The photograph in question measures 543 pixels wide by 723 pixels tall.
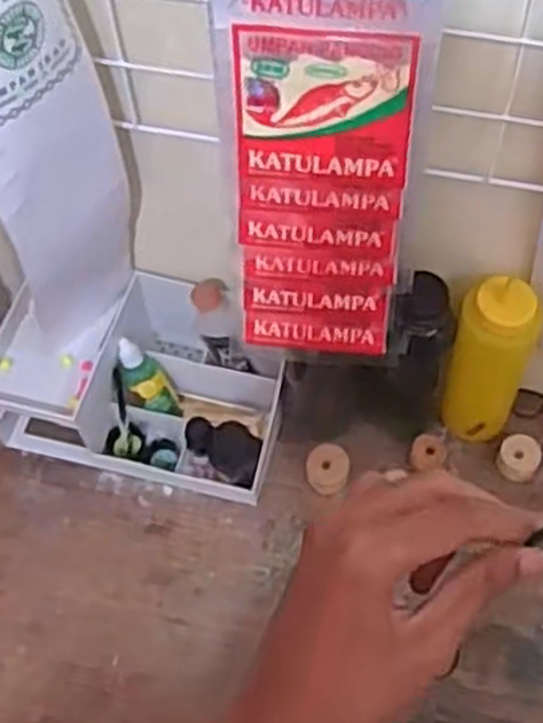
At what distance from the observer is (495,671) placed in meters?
0.705

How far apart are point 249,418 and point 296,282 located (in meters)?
0.207

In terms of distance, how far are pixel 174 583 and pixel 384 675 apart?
41.7 cm

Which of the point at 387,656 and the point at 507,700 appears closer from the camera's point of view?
the point at 387,656

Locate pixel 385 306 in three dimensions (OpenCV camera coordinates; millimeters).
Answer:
(79, -39, 625)

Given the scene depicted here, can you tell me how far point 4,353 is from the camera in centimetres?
75.6

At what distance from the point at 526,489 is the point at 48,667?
40.3 centimetres

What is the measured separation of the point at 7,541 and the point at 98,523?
74 millimetres

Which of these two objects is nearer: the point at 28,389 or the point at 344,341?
the point at 344,341

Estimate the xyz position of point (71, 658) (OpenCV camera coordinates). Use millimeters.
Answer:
(-149, 221, 724)

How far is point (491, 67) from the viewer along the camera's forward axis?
0.518 m

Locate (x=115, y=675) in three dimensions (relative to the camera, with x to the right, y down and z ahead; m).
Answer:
(-0.115, 0.233, 0.719)

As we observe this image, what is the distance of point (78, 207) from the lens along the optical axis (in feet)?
1.981

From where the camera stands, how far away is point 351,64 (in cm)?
47.8

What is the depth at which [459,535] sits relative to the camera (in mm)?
357

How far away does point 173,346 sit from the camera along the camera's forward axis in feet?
2.810

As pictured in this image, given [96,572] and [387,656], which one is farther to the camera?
[96,572]

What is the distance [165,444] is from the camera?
0.797 metres

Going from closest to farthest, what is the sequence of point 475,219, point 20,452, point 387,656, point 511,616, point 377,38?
point 387,656 → point 377,38 → point 475,219 → point 511,616 → point 20,452

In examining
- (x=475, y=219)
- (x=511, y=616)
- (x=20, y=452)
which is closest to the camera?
(x=475, y=219)

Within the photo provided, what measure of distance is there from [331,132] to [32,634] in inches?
17.82

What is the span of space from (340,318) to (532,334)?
0.474 ft

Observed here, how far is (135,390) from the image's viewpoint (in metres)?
0.768
